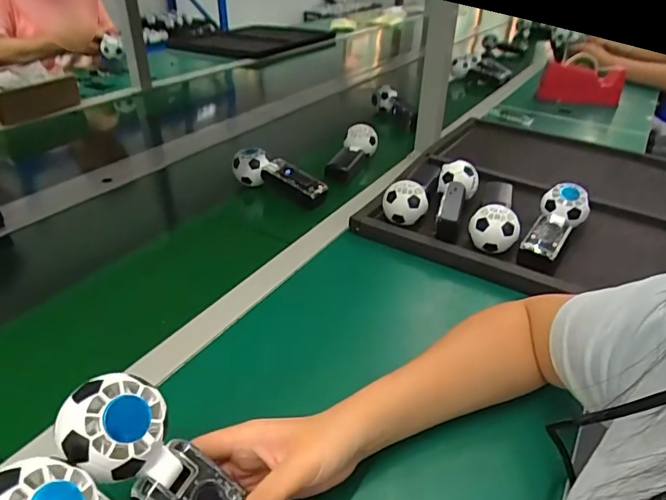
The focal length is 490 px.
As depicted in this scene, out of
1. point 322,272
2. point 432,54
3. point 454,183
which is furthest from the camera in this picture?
point 432,54

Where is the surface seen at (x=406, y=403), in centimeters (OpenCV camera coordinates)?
(6.0, 12.5, 39.8)

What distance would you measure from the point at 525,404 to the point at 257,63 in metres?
1.593

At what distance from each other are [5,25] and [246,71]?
743 mm

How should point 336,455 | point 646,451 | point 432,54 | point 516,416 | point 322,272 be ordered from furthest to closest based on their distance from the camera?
point 432,54, point 322,272, point 516,416, point 336,455, point 646,451

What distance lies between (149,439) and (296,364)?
0.258m

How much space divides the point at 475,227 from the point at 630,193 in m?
0.344

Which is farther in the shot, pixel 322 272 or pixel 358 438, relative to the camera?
pixel 322 272

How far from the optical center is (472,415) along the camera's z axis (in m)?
0.437

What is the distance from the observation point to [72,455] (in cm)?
27.7

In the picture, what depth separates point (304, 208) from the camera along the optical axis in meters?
0.781

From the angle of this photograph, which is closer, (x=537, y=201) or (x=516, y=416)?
(x=516, y=416)

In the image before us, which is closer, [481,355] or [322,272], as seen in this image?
[481,355]

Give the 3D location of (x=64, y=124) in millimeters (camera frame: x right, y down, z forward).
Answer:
(-635, -298, 1152)

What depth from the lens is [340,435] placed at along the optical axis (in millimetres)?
347

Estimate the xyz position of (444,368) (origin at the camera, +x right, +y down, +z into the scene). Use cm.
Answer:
(9.6, 10.2, 42.0)

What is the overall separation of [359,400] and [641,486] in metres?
0.192

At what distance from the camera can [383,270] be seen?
63.2 cm

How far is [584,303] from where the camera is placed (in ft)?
1.276

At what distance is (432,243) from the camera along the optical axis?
657 mm

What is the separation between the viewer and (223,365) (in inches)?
19.90

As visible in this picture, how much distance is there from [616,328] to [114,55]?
63.80 inches

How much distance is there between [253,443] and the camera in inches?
13.29
